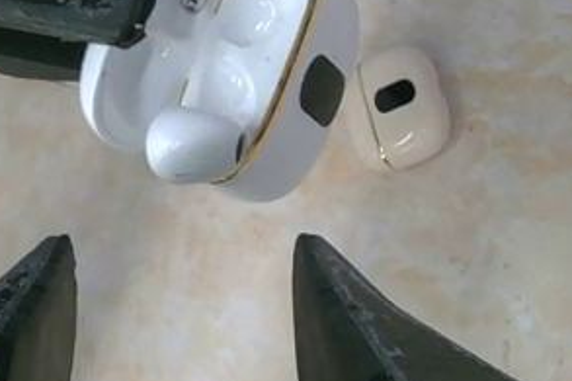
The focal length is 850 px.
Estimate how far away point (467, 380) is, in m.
0.086
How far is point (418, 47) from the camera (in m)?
0.391
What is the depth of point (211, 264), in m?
0.439
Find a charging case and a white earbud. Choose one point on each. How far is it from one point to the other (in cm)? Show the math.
Charging case: pixel (245, 55), depth ≈ 17.1 cm
White earbud: pixel (192, 139), depth ≈ 15.6 cm
Gap in the image plane ≈ 2.0 cm
Depth gap = 17.1 − 15.6 = 1.5 cm
Straight-line distance = √(gap in the image plane² + depth gap²) = √(2.0² + 1.5²) = 2.5 cm
